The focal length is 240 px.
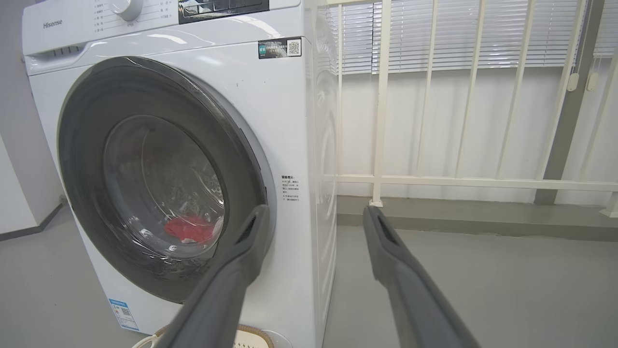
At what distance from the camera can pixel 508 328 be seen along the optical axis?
60.2 centimetres

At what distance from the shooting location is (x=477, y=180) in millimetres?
1095

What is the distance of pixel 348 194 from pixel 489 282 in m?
0.703

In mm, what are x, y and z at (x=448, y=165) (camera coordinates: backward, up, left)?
(-1171, 36, -706)

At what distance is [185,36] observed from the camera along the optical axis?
1.189ft

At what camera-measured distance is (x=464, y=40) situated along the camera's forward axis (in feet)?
3.277

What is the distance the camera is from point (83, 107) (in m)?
0.400

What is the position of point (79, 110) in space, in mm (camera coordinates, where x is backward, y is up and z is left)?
(-403, 110, 413)

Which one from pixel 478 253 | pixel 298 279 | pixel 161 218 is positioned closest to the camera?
pixel 298 279

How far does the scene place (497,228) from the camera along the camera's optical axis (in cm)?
105.8

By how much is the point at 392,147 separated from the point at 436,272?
61.0 centimetres

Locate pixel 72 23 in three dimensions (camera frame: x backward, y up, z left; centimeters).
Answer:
(-40.0, 27.3, 43.5)

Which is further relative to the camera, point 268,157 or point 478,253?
point 478,253

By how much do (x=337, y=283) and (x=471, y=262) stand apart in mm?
534

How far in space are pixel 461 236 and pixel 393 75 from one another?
31.62 inches

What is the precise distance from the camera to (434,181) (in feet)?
3.662

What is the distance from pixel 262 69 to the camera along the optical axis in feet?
1.150

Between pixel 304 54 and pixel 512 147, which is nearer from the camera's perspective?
pixel 304 54

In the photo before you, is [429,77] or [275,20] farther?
[429,77]

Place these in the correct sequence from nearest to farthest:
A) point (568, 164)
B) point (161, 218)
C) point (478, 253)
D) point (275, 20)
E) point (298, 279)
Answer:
point (275, 20)
point (298, 279)
point (161, 218)
point (478, 253)
point (568, 164)

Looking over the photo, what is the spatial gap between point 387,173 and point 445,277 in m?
0.564

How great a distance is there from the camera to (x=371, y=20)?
102.5 cm

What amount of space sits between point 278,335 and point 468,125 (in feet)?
3.752
